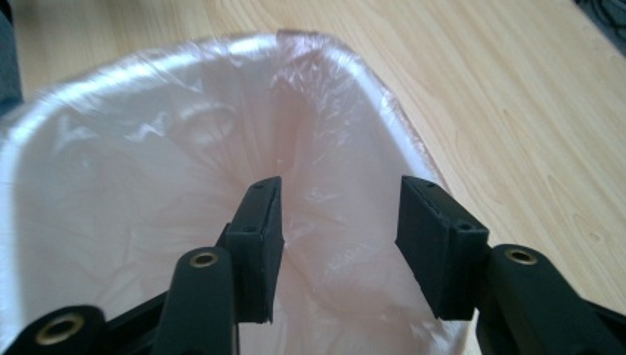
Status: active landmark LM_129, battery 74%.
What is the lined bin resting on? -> The lined bin is on a light surface.
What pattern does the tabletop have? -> The tabletop has a pale wood-grain pattern.
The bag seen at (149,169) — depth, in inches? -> About 4.9 inches from the camera.
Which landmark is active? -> LM_129
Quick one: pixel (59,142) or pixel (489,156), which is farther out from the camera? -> Pixel (489,156) sits farther back.
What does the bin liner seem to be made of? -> Thin, translucent plastic
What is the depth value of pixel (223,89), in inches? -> Its depth is about 4.8 inches.
